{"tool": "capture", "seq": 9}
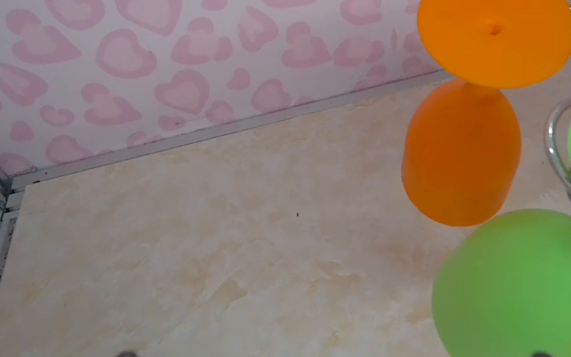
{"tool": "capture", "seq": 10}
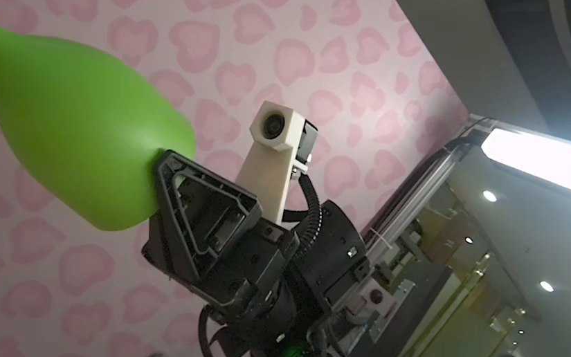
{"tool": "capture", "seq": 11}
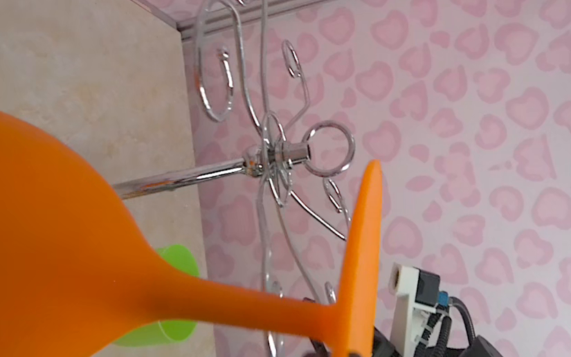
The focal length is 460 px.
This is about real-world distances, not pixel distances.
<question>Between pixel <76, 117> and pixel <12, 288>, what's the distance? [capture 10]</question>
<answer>About 51.4 cm</answer>
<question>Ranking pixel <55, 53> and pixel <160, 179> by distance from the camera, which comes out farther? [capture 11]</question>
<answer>Pixel <55, 53></answer>
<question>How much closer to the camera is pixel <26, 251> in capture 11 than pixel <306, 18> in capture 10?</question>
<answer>62.6 cm</answer>
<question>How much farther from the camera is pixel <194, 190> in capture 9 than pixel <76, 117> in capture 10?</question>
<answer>36.8 cm</answer>
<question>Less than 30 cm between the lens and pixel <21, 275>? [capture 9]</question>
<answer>No</answer>
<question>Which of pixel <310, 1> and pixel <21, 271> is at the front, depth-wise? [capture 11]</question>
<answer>Pixel <21, 271></answer>
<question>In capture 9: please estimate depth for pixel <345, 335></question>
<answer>About 48.9 cm</answer>
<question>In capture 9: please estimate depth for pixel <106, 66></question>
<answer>About 60.6 cm</answer>
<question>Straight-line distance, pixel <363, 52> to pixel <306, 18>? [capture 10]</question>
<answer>About 11.7 cm</answer>
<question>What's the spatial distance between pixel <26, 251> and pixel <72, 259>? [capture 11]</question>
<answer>About 0.8 cm</answer>
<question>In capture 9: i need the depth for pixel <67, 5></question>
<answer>About 53.8 cm</answer>
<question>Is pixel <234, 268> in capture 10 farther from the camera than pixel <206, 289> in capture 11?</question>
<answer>Yes</answer>
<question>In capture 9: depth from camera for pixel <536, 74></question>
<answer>About 19.9 cm</answer>
